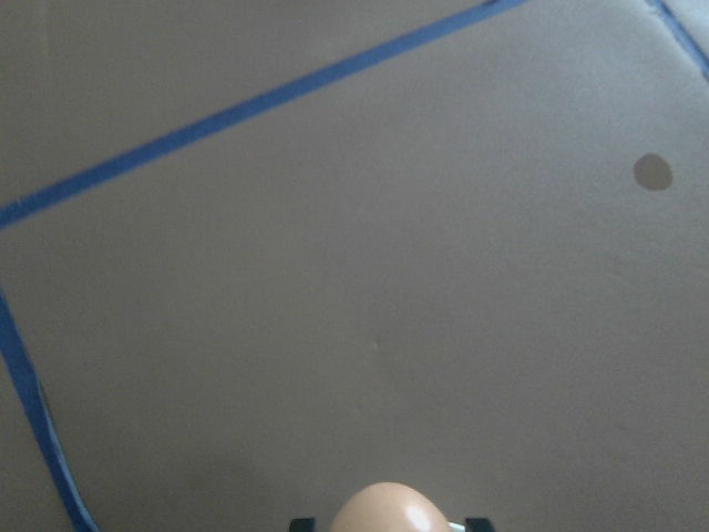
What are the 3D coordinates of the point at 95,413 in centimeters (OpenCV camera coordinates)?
(-10.6, 5.9, 21.1)

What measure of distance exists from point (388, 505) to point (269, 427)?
0.07 metres

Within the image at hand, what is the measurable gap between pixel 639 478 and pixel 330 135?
0.21 meters

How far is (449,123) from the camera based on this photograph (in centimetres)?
26.9

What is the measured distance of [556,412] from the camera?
0.762 feet

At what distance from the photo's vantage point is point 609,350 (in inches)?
9.58

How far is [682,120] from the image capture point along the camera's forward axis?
0.942 ft

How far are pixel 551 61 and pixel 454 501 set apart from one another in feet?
0.77

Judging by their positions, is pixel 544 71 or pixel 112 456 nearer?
pixel 112 456

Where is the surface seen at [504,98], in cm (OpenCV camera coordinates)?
(8.0, -9.2, 27.7)

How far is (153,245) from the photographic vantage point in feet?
0.77

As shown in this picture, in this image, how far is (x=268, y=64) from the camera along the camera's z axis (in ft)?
0.88

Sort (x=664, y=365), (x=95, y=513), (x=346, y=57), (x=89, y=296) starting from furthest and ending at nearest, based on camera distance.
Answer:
1. (x=346, y=57)
2. (x=664, y=365)
3. (x=89, y=296)
4. (x=95, y=513)

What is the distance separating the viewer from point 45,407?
0.21m

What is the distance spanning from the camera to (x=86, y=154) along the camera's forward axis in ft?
0.80

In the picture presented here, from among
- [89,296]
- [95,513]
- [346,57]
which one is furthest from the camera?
[346,57]

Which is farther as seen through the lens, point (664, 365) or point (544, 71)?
point (544, 71)

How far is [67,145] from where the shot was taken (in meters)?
0.24

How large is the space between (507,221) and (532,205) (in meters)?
0.02

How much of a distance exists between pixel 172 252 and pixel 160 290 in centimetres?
1.9

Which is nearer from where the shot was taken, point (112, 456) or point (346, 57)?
point (112, 456)

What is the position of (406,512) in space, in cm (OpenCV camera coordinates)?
(1.6, 7.5, 15.8)

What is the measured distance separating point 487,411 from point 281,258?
11.5cm
